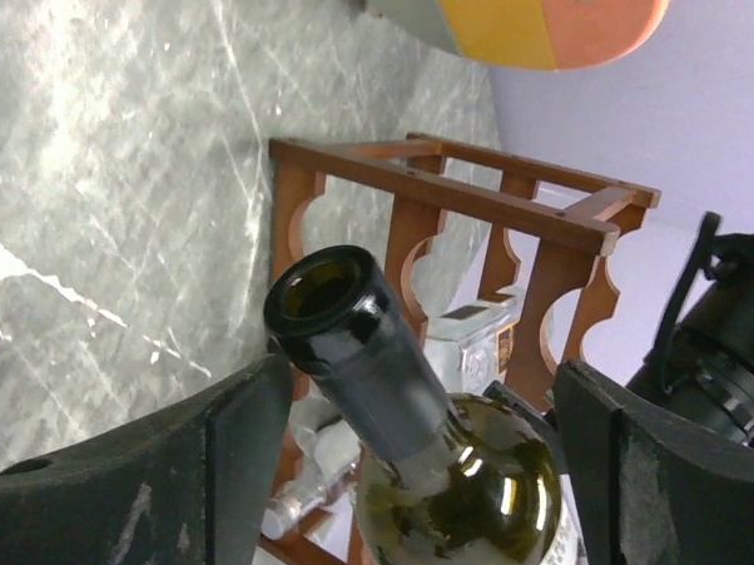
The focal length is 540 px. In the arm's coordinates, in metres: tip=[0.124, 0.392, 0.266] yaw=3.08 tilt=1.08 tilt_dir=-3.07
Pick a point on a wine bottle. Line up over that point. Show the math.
Wine bottle: pixel (467, 533)
Spot straight below the gripper: (420, 365)
Error right in the image ≈ -0.010 m, ignoring height (the point only appears right of the landing spot because of the viewpoint)
Error up in the image ≈ -0.062 m
Image right, in the arm's axes = (cos(yaw), sin(yaw)) = (cos(3.08), sin(3.08)) = (-0.998, 0.062)
Image up, in the arm's axes = (-sin(yaw), cos(yaw)) = (-0.062, -0.998)
Move = error right · image right + error up · image up = -0.010 · (-0.998, 0.062) + (-0.062) · (-0.062, -0.998) = (0.014, 0.061) m
New position = tip + move = (0.124, 0.392) + (0.014, 0.061) = (0.138, 0.453) m
Length of the move = √(0.014² + 0.061²) = 0.063 m
Lined up before the move (within 0.02 m)? 0.063 ≥ 0.02, so no
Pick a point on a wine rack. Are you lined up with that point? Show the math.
Wine rack: pixel (368, 163)
Spot straight below the gripper: (420, 365)
Error right in the image ≈ 0.200 m, ignoring height (the point only appears left of the landing spot because of the viewpoint)
Error up in the image ≈ -0.079 m, ignoring height (the point only appears above the landing spot because of the viewpoint)
Image right, in the arm's axes = (cos(yaw), sin(yaw)) = (cos(3.08), sin(3.08)) = (-0.998, 0.062)
Image up, in the arm's axes = (-sin(yaw), cos(yaw)) = (-0.062, -0.998)
Move = error right · image right + error up · image up = 0.200 · (-0.998, 0.062) + (-0.079) · (-0.062, -0.998) = (-0.195, 0.091) m
New position = tip + move = (0.124, 0.392) + (-0.195, 0.091) = (-0.071, 0.483) m
Length of the move = √((-0.195)² + 0.091²) = 0.215 m
Lined up (within 0.02 m)? 0.215 ≥ 0.02, so no
